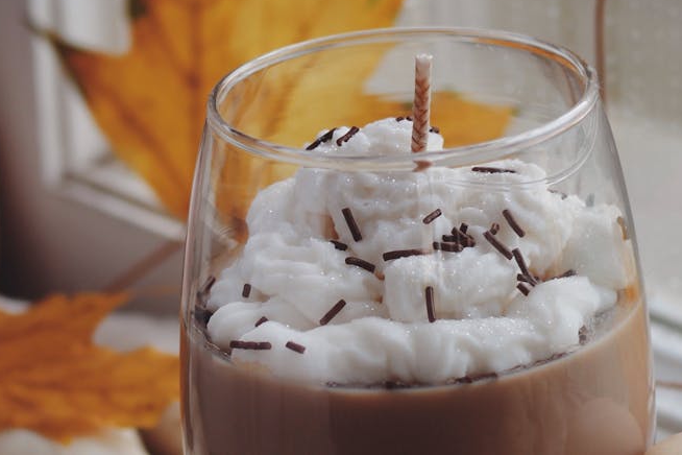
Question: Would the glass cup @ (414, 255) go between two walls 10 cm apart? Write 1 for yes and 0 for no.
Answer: 1

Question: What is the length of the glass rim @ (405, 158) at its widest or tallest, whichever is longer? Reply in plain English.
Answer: Probably 7.3 cm.

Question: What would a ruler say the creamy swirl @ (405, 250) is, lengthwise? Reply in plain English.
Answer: 7.7 cm.

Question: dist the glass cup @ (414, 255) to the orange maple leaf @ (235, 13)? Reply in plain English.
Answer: Approximately 20.8 cm.

